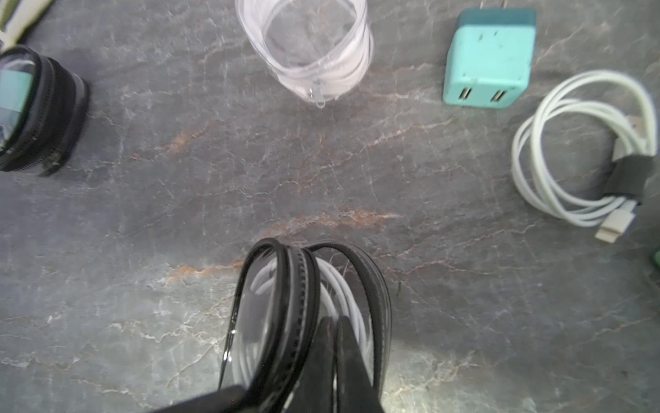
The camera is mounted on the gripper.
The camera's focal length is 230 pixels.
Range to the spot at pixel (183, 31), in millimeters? 219 millimeters
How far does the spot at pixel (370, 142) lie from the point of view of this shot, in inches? 6.4 inches
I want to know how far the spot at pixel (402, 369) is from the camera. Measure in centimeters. 13.5 centimeters
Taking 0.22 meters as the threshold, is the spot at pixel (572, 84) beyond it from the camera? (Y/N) N
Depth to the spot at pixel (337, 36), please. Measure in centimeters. 18.3 centimeters
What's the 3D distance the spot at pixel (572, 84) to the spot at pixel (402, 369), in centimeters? 16.2 centimeters
